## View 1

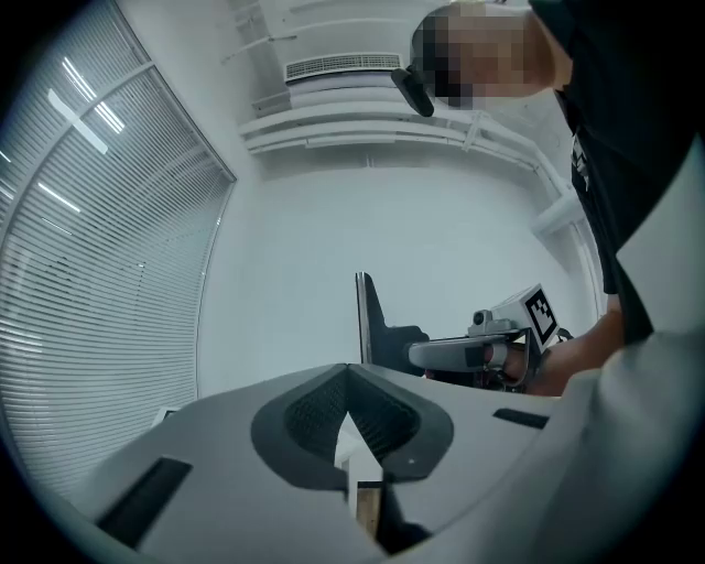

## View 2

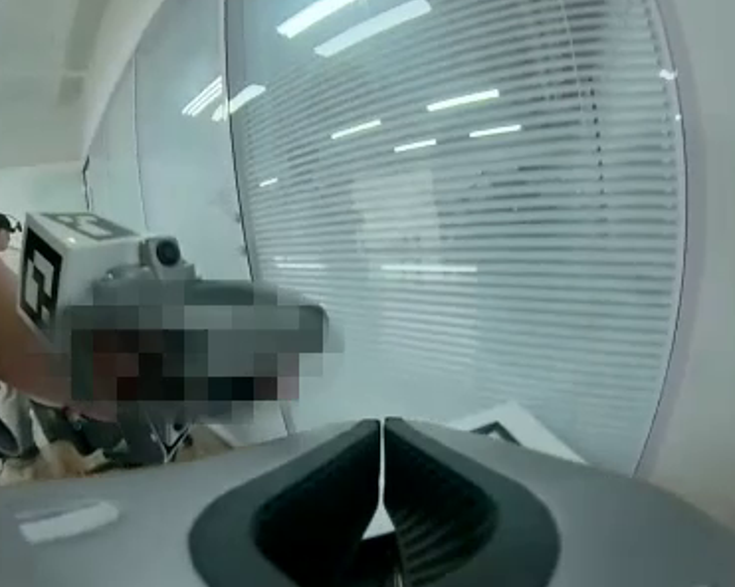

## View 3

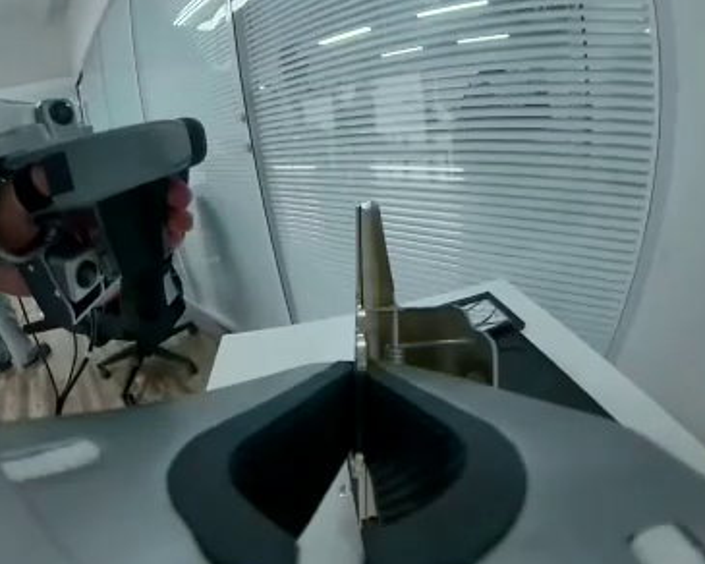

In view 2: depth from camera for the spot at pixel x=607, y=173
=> The spot at pixel x=607, y=173 sits 0.42 m from the camera.
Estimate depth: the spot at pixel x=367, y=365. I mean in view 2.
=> From where the picture was taken, the spot at pixel x=367, y=365 is about 0.85 m away.
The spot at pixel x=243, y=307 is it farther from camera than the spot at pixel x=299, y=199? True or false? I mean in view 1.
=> False.
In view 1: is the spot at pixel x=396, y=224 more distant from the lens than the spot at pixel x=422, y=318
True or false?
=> True.
